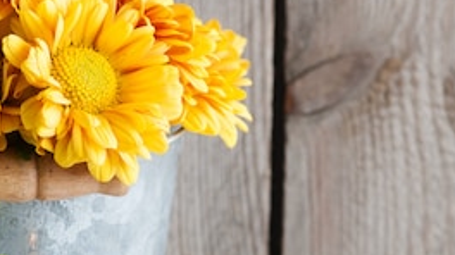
<question>How much is the width of the yellow flower center at (87, 78)? Reply in plain English.</question>
<answer>It's about 0.8 in across.</answer>
<question>What is the depth value of the yellow flower center at (87, 78)? Reply in plain English.</question>
<answer>Depth: 18.7 in.</answer>
<question>For this image, determine the depth of the bouquet of flowers at (23, 43). Reply in plain English.</question>
<answer>Its depth is about 18.7 in.</answer>
